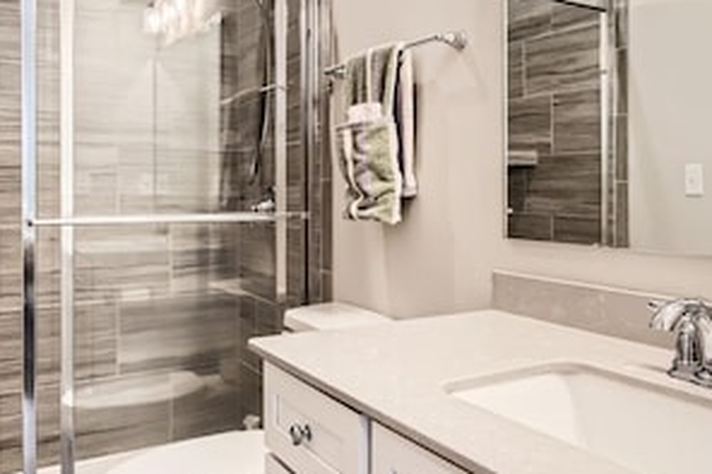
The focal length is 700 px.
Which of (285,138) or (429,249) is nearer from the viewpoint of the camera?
(429,249)

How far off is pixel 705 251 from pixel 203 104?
5.37 ft

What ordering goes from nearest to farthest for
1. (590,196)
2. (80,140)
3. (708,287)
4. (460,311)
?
1. (708,287)
2. (590,196)
3. (460,311)
4. (80,140)

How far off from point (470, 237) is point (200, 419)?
1.18 m

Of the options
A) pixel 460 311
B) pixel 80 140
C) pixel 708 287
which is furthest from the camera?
pixel 80 140

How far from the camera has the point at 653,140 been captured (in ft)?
4.03

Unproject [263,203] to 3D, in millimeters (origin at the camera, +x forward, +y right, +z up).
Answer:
(2386, -298, 117)

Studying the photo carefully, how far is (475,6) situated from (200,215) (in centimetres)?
113

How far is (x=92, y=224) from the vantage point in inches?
85.4

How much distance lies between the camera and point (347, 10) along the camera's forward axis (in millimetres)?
2217

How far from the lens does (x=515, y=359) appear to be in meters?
1.16

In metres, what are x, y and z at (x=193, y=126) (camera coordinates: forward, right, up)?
(2.28, -0.50, 0.35)

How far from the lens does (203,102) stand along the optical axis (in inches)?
89.9

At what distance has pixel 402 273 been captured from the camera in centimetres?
195

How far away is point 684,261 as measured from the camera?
3.86 feet

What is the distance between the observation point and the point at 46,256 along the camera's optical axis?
2.11m

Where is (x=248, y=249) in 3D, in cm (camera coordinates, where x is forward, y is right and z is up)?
(238, -34, -3)

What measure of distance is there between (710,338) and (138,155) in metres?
1.75

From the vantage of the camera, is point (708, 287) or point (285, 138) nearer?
point (708, 287)

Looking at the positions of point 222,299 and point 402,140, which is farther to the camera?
point 222,299

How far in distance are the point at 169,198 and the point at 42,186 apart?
35 centimetres

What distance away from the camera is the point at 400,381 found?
1042mm

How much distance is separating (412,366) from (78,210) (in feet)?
4.55
